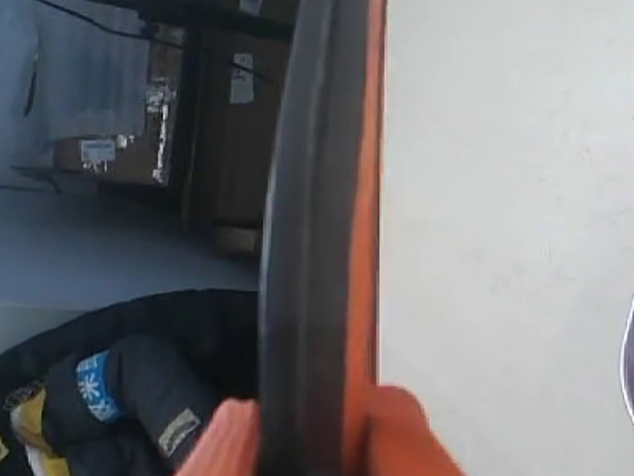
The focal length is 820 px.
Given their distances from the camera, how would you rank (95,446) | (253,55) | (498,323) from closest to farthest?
(498,323)
(95,446)
(253,55)

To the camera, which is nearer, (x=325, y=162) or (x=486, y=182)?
(x=325, y=162)

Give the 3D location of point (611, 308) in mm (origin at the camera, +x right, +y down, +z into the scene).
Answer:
(156, 37, 437)

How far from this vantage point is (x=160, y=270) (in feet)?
5.524

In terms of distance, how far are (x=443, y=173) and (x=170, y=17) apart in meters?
0.923

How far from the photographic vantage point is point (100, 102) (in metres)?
1.737

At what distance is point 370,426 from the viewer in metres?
0.104

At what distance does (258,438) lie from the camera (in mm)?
96

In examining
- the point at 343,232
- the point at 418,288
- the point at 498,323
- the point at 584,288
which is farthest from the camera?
the point at 418,288

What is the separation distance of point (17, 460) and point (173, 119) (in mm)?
875

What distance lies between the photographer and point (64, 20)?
1699 mm

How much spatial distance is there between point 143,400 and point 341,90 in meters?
1.038

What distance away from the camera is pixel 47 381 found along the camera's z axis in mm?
1163

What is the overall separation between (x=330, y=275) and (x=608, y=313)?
38.3 cm

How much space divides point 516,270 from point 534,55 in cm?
13.7

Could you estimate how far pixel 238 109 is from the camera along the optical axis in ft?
5.753

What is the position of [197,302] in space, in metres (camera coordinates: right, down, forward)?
(-0.185, 0.099, 1.260)

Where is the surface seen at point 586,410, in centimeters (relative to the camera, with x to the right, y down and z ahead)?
(14.6, 9.3, 44.7)

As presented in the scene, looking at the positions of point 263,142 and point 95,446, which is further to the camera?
point 263,142

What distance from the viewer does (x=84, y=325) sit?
4.369 ft

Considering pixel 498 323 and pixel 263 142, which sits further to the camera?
pixel 263 142

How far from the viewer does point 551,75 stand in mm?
505

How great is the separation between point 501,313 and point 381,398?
426mm
